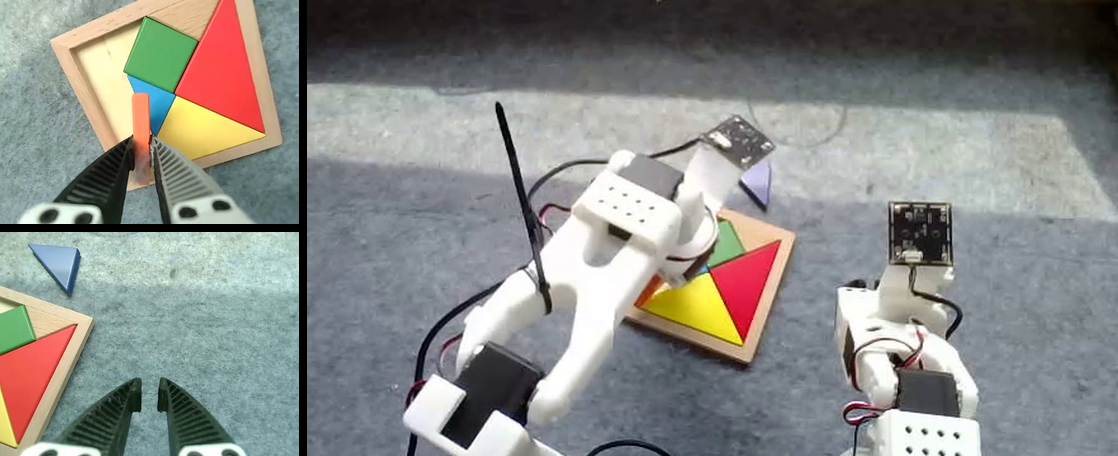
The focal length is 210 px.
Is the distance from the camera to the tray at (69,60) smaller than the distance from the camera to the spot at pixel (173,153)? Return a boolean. False
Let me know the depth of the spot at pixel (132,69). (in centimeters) Around 13.2 cm.
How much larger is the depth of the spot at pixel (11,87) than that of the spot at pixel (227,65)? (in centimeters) Estimated 2.2 cm.
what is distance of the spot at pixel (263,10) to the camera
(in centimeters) 12.7 cm from the camera.
